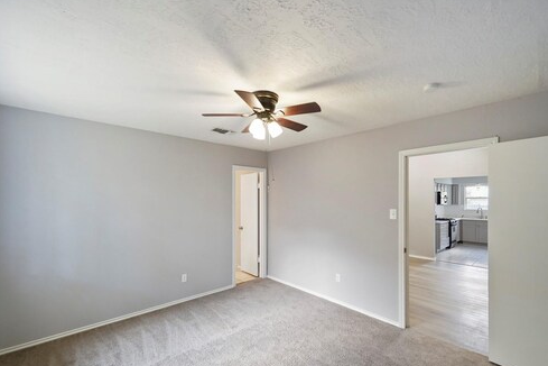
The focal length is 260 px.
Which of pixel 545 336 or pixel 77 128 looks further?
pixel 77 128

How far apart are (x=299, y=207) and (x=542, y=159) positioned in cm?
303

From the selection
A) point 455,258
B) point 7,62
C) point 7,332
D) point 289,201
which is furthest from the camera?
point 455,258

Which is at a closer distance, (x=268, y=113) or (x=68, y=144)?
(x=268, y=113)

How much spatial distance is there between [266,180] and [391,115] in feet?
8.97

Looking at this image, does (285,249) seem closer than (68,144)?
No

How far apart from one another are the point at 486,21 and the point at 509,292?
2.23m

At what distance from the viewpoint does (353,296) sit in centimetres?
354

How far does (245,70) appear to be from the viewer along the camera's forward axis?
77.0 inches

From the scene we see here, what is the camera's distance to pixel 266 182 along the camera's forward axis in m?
5.10

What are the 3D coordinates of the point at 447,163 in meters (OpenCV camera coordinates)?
(4.48, -0.49, 6.53)

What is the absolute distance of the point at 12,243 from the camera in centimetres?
271

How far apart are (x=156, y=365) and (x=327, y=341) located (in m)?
1.70

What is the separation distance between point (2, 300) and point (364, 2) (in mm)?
3950

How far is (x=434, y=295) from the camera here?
3.94 m

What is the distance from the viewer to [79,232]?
3.09 meters

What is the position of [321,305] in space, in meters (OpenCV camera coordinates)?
(0.69, 1.78, 3.64)

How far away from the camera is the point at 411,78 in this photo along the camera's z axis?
2032 mm

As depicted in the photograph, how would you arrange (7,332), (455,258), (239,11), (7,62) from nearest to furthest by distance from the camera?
1. (239,11)
2. (7,62)
3. (7,332)
4. (455,258)

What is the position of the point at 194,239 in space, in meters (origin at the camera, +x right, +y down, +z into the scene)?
(-1.21, 0.89, 4.04)

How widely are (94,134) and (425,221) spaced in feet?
23.4

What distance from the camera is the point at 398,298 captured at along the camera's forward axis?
3.05 m

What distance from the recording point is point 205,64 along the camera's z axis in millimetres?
1896
